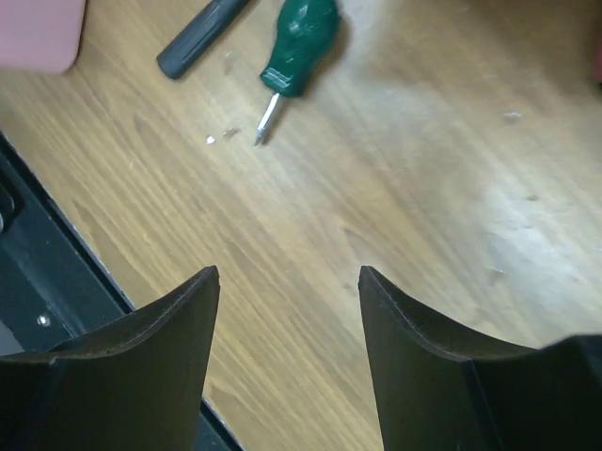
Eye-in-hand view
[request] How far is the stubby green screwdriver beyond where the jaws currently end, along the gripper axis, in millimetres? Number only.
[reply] 132
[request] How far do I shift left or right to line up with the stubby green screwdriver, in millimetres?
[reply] right by 9
